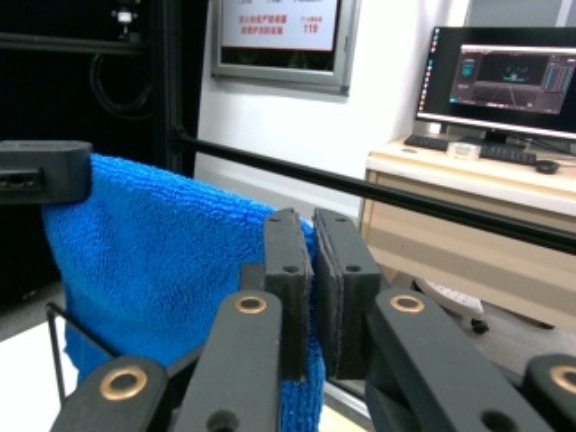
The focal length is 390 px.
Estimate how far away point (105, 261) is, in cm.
18.1
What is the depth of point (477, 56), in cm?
144.1
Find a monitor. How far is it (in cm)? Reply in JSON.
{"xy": [521, 81], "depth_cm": 137.5}
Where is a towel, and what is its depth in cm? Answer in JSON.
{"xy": [153, 242], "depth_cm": 16.6}
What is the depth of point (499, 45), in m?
1.391
